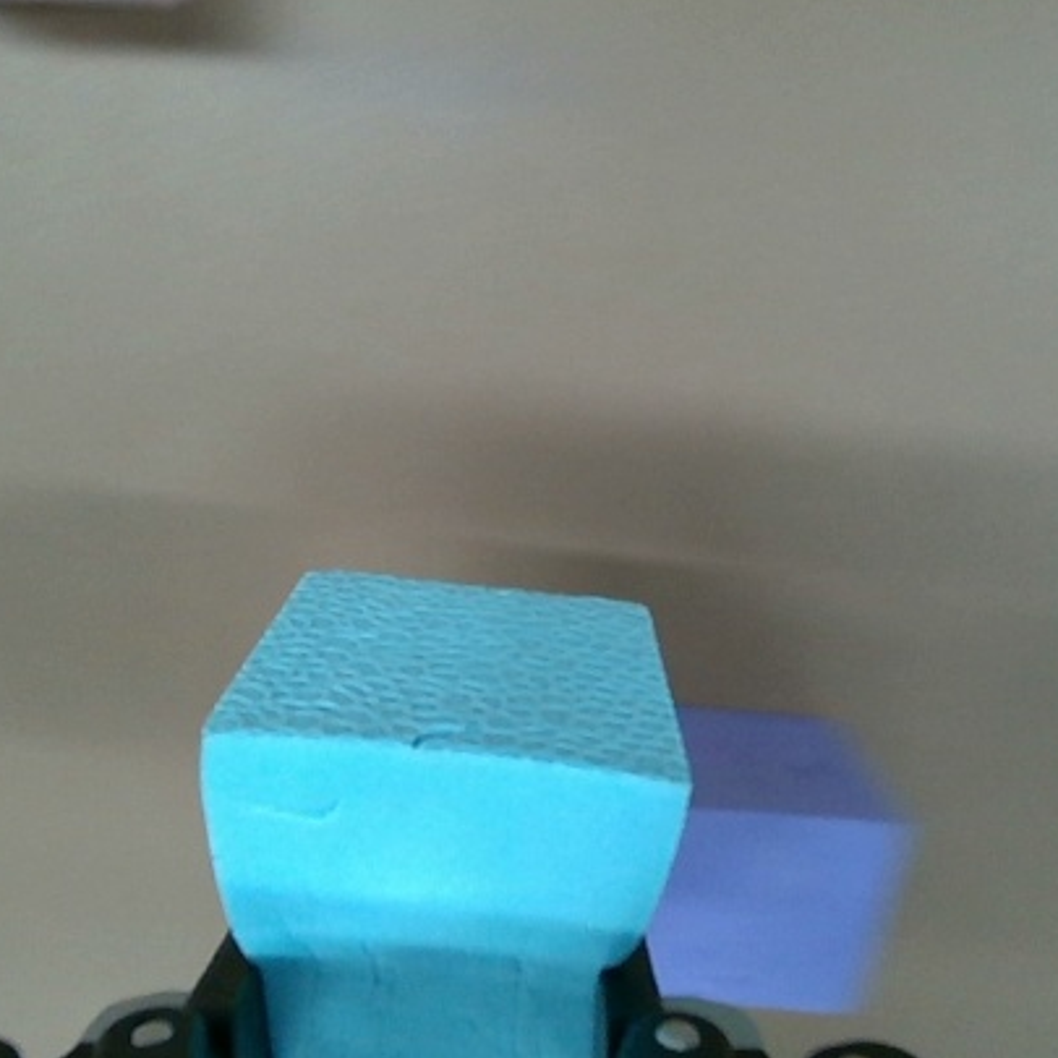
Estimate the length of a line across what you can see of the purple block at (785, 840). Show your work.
Actual size ≈ 8.2 cm
Edges: (765, 1010), (801, 717)
Apparent size = √((801 - 765)² + (1010 - 717)²) = 295 px
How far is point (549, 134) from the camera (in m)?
0.25
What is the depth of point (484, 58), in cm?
24.7
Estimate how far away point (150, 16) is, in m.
0.24
